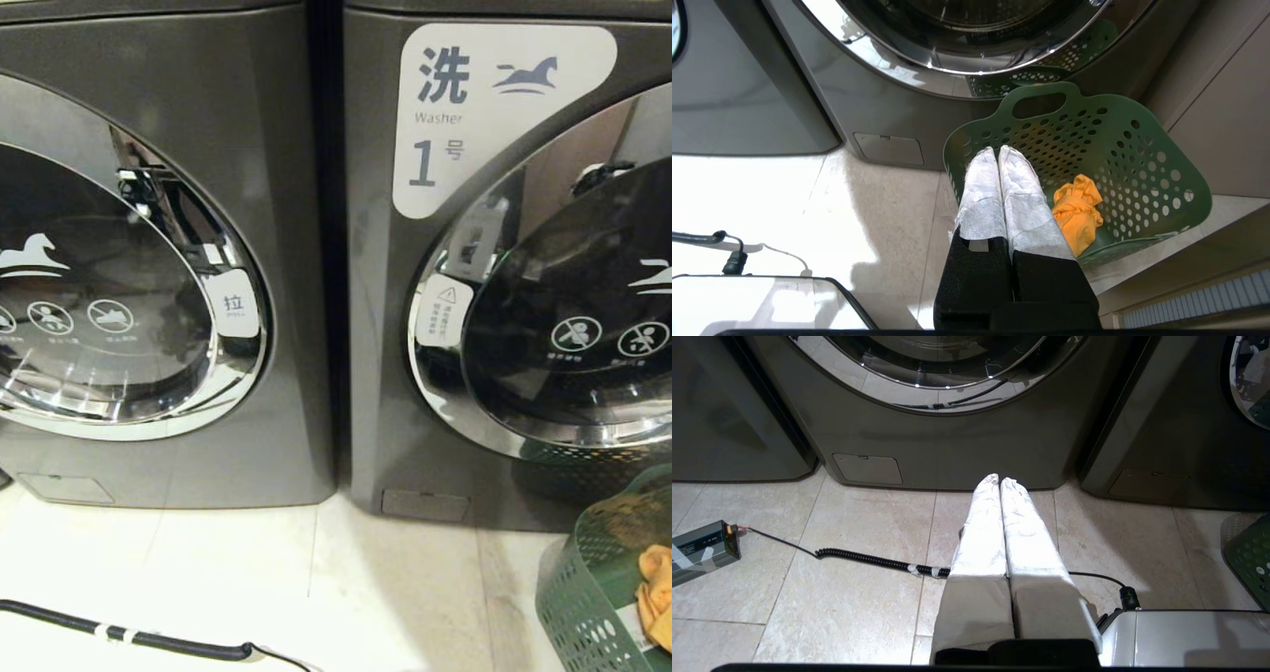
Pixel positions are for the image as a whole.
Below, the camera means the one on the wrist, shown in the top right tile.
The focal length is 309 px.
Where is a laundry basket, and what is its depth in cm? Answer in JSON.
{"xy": [1116, 139], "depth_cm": 62.6}
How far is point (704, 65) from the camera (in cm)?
59.0
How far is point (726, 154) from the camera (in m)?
0.85
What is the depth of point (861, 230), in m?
0.75
